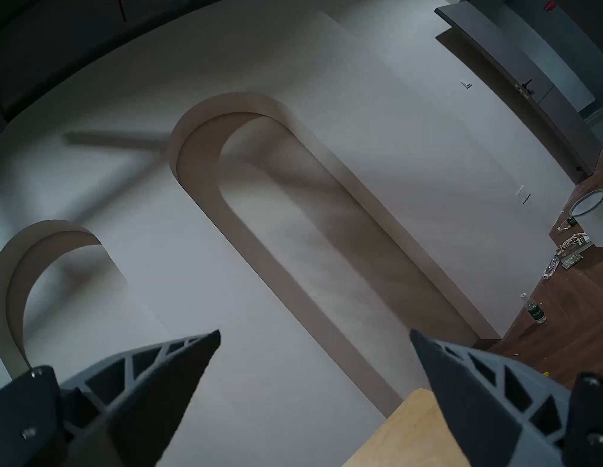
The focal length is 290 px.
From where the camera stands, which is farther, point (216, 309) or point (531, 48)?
point (531, 48)

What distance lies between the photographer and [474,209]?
5.636 feet

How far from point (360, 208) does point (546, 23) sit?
178.73 inches

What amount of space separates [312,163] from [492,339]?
5.051 feet

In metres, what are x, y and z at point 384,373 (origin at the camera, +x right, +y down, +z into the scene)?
(0.461, 0.778, 1.517)

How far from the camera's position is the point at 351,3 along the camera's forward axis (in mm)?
2524

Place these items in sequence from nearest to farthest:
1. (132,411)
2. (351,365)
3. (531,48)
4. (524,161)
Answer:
1. (132,411)
2. (351,365)
3. (524,161)
4. (531,48)

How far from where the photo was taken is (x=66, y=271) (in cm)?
146.1

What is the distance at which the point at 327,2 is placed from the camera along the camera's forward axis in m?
2.475

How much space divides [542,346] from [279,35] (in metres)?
2.452

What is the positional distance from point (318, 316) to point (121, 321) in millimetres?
1050

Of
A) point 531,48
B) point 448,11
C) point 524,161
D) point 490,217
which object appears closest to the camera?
point 490,217

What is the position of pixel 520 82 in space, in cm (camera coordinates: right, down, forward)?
(192.4, -137.7, 225.0)

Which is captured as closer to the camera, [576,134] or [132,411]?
[132,411]

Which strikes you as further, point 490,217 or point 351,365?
point 490,217

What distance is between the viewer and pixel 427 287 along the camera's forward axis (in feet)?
5.609

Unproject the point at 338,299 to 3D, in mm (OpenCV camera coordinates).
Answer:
(209, 373, 1621)

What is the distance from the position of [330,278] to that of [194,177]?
3.296 feet

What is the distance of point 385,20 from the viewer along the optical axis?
98.78 inches

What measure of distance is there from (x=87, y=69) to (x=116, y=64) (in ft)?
0.671

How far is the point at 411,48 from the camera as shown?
2.422m

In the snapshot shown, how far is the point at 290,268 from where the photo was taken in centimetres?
164.2

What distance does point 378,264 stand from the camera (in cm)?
171.9
